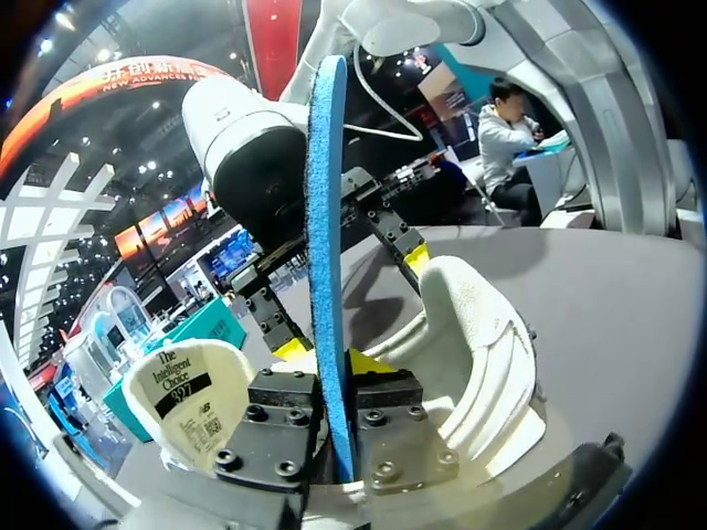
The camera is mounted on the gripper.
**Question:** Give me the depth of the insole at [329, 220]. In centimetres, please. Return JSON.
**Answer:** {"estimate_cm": 6.6}

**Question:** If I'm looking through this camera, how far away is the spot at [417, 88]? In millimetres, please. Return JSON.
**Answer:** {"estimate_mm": 3238}

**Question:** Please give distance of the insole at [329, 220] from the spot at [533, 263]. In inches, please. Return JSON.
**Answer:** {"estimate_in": 11.4}

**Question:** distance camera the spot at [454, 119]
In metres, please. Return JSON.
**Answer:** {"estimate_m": 3.327}

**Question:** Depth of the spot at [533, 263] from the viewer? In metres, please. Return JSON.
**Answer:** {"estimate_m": 0.226}

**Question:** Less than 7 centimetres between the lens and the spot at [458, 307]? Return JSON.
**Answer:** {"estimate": false}

